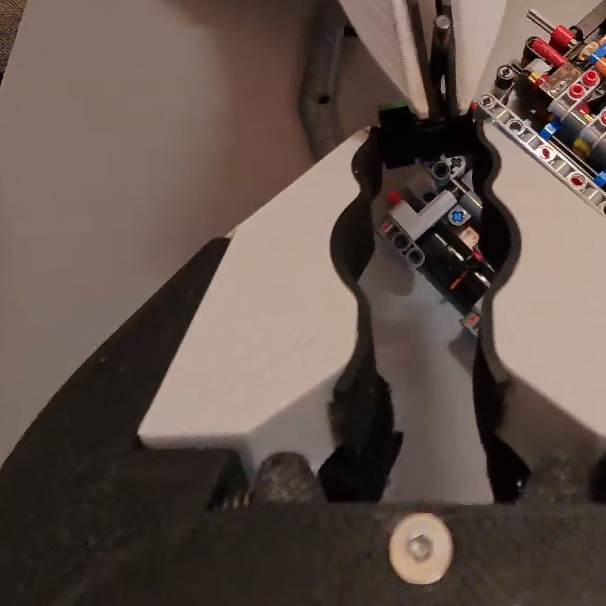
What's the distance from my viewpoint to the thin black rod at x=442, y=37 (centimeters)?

about 9.3 cm

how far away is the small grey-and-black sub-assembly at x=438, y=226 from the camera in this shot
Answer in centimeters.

about 20.7 cm

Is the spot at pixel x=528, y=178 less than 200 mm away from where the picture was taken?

yes

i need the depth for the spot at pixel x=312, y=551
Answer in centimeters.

about 5.7 cm

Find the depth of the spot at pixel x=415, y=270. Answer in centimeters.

about 21.8 cm

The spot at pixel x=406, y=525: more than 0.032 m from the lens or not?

yes

